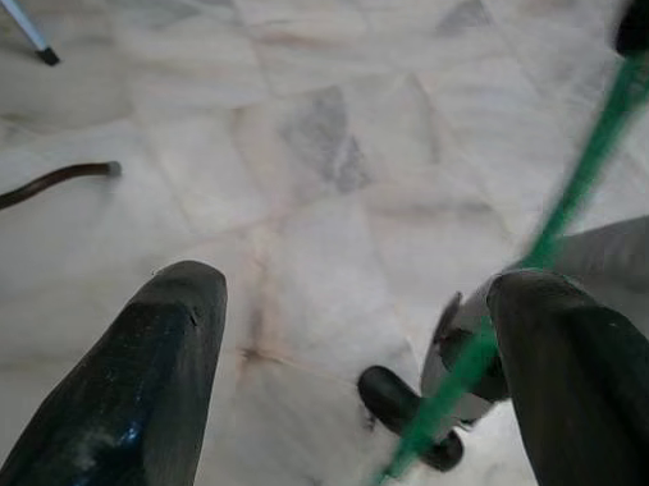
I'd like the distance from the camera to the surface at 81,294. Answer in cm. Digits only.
84.2
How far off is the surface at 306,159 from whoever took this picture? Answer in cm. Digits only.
98.6
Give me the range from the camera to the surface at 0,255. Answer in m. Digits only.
0.857
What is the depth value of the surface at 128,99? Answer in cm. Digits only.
98.5
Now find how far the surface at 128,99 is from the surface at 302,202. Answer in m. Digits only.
0.389
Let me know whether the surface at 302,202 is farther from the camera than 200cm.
nope
